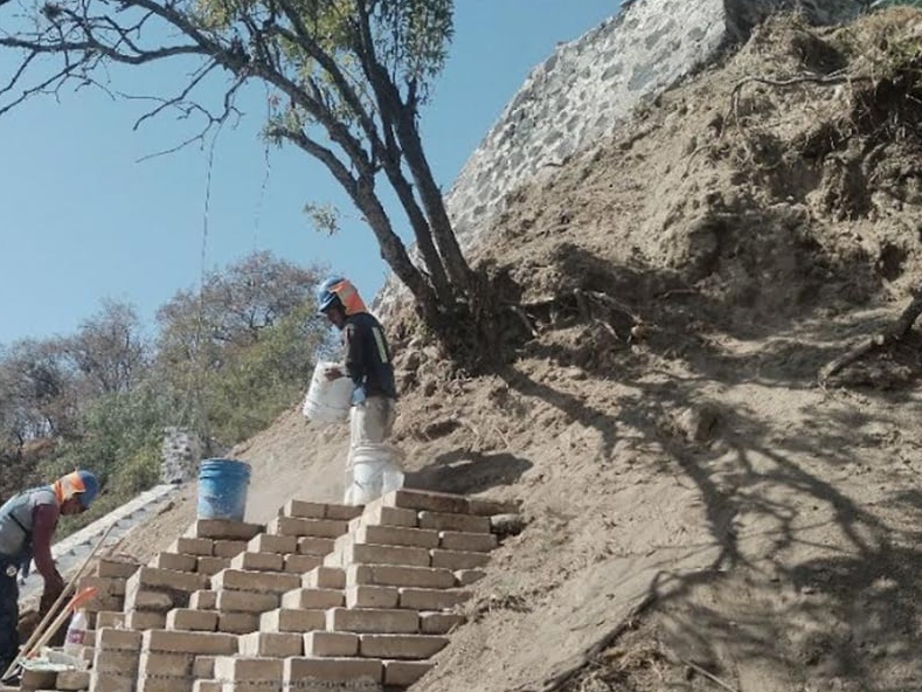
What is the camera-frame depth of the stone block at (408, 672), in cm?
494.9
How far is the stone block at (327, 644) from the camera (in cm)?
497.3
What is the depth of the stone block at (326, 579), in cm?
555.9
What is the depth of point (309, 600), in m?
5.422
